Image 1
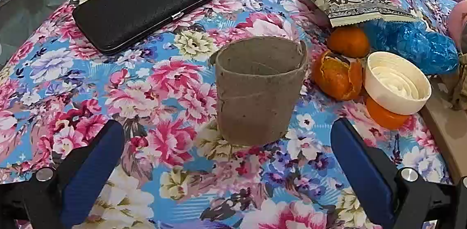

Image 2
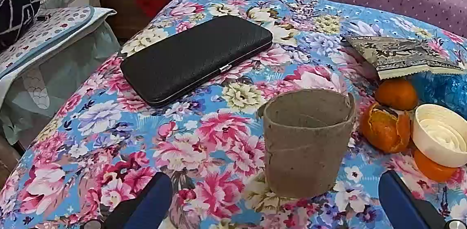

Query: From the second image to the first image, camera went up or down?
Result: Down
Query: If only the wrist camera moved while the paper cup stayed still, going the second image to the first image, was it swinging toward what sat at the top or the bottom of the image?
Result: The bottom
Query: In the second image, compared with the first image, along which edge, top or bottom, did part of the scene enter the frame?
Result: Top
